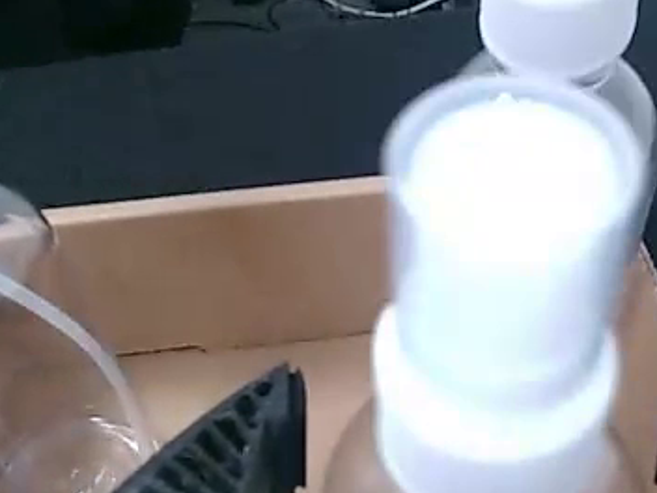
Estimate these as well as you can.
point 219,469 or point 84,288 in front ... point 219,469
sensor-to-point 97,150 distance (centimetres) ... 28.1
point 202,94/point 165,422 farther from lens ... point 202,94
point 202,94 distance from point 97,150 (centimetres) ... 3.9
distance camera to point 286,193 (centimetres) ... 18.5
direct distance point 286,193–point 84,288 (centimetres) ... 5.4
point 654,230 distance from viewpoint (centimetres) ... 23.3
